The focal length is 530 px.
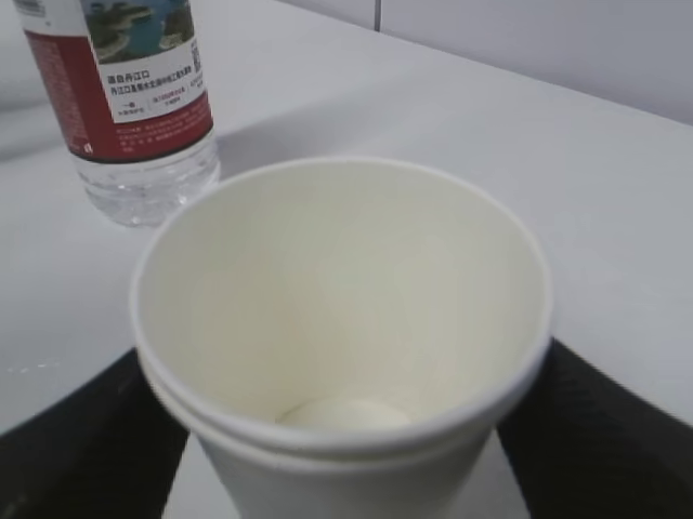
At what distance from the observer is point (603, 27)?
355 mm

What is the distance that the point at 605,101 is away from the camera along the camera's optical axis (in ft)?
1.160

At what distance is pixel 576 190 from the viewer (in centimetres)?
26.7

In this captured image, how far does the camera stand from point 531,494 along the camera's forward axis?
10.2 centimetres

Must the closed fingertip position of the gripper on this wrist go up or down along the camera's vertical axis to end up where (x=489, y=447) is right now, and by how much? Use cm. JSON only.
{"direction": "down", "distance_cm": 3.5}

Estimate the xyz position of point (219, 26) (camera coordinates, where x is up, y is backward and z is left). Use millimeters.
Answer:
(202, -504, 122)

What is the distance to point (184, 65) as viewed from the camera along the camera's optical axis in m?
0.218

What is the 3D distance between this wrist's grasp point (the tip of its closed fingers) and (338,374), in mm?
29

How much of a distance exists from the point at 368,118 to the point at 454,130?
0.182 feet

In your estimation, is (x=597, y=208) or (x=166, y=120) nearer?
(x=166, y=120)

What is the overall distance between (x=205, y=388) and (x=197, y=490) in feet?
0.173

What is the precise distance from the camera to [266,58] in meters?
0.433

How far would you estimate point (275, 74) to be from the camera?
0.407m

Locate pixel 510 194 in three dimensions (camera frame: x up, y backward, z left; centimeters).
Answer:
(2.3, -26.7, -8.1)

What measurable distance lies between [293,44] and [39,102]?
20.2 centimetres

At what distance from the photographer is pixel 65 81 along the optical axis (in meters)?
0.202

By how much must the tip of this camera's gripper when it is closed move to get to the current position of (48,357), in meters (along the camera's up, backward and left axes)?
(-0.016, -0.068, 0.105)

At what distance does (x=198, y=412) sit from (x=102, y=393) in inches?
0.86

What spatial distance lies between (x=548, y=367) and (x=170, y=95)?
18.3cm

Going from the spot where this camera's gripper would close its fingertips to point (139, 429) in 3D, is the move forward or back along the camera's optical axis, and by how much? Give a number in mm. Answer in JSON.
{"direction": "back", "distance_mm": 32}

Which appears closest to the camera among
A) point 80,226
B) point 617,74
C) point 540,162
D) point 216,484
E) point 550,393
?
point 550,393

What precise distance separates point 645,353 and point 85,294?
21.0cm

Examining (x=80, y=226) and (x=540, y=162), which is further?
(x=540, y=162)

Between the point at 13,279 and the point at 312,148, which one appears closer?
the point at 13,279

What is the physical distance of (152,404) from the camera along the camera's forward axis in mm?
94

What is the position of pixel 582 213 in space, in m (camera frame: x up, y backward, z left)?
(0.012, -0.251, -0.110)

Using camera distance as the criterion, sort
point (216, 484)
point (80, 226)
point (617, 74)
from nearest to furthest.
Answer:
1. point (216, 484)
2. point (80, 226)
3. point (617, 74)
